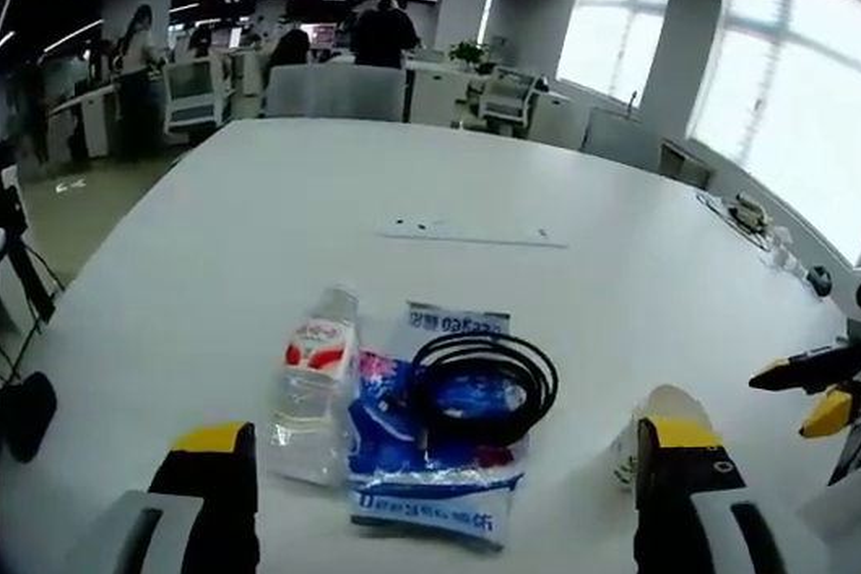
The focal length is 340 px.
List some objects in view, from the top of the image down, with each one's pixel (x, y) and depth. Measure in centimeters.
green potted plant: [471, 54], 297.4 cm
office chair: [289, 90], 85.5 cm
office chair: [351, 91], 91.8 cm
office chair: [195, 93], 171.4 cm
office chair: [506, 98], 291.2 cm
office chair: [613, 137], 134.9 cm
white ruler: [400, 228], 46.8 cm
black coiled cable: [488, 355], 28.8 cm
clear plastic bottle: [307, 438], 19.5 cm
blue snack bag: [402, 477], 19.7 cm

